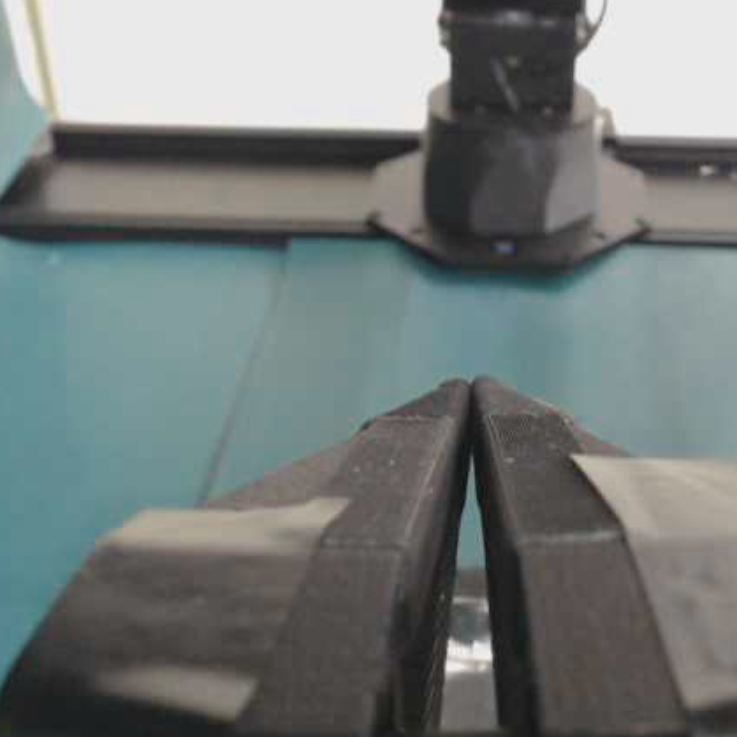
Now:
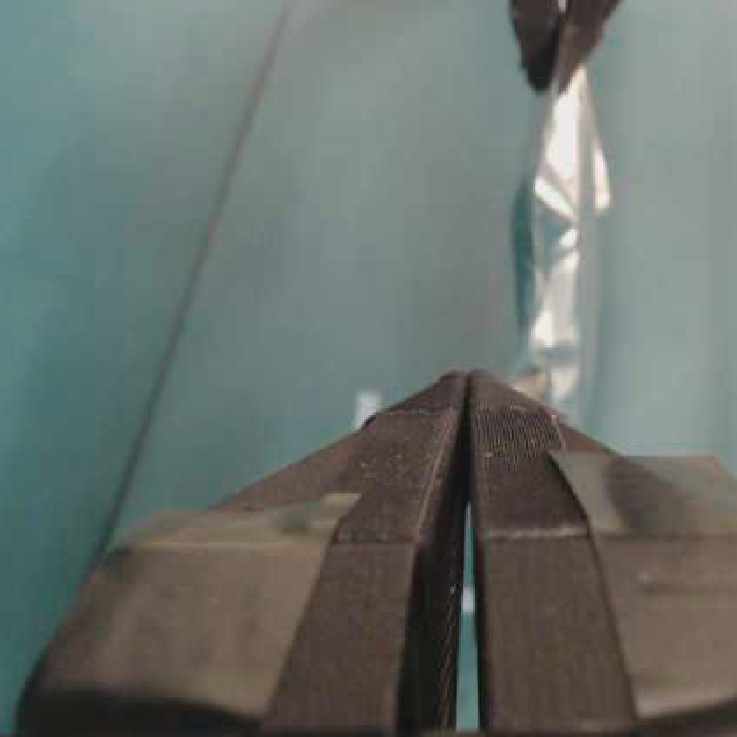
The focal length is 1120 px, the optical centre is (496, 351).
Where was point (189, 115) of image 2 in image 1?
[169, 442]
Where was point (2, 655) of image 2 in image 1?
out of view
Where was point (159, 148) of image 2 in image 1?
[140, 474]
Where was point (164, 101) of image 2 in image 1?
[146, 431]
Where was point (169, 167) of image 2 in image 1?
[150, 490]
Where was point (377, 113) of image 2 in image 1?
[344, 426]
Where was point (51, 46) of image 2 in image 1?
[42, 392]
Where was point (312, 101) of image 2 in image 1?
[283, 420]
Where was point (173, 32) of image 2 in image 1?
[154, 371]
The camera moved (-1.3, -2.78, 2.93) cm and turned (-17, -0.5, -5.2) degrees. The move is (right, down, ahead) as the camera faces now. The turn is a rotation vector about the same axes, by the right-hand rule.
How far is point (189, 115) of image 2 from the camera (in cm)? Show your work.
Match in image 1: (169, 442)
Lens distortion: small
Without the rotation = (169, 442) rotated by (17, 0.5, 5.2) degrees = (180, 76)
Disparity in y = 76 − 115 = -39 px
Pixels from centre = 76 − 351 = -275 px
Depth = (focal length × move down − pixels from centre × move ahead) ÷ disparity = (1120 × (-2.78) − (-275) × 2.93) ÷ (-39) = (-3113.6 − (-805.75)) ÷ (-39) = -2307.85 ÷ (-39) = 59.2 cm
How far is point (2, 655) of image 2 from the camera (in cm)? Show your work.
Match in image 1: out of view, so can't triangulate
Estimated depth ≈ 37.8 cm
